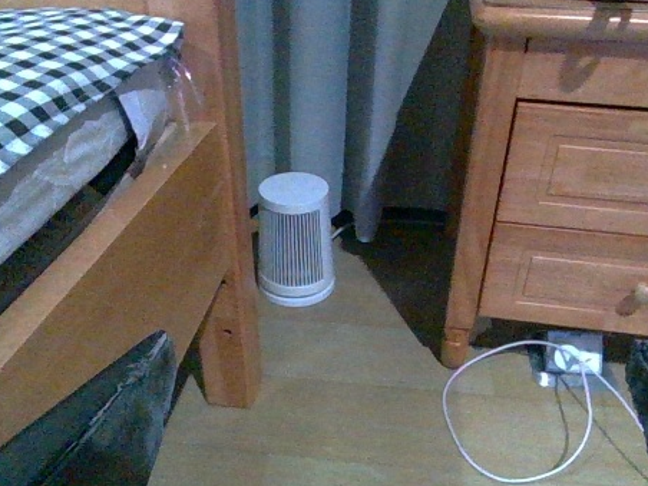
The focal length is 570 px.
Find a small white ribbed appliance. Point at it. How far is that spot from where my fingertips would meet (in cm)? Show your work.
Where the fingertips would meet: pixel (398, 357), depth: about 10.2 cm
Small white ribbed appliance: pixel (297, 257), depth: about 90.5 cm
Ahead = object depth - fingertip depth = 90.5 - 10.2 = 80.3 cm
Right of the fingertips: about -8.9 cm
Down from the fingertips: about 1.1 cm
Total distance = sqrt(ahead^2 + right^2 + down^2) = sqrt(80.3^2 + (-8.9)^2 + 1.1^2) = 80.8 cm
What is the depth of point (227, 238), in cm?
56.8
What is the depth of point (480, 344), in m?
0.882
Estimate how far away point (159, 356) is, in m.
0.093
